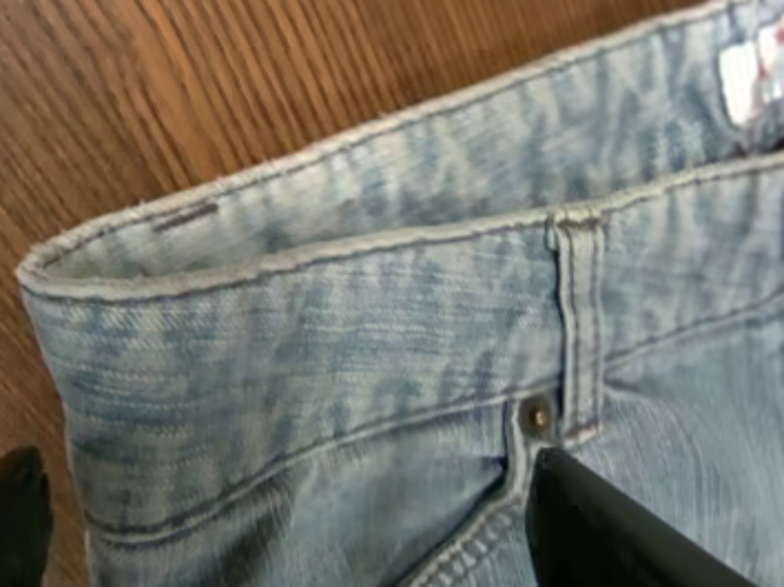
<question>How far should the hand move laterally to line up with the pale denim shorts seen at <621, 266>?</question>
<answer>7.3 cm to the right</answer>
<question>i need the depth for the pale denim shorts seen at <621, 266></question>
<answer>~16.0 cm</answer>
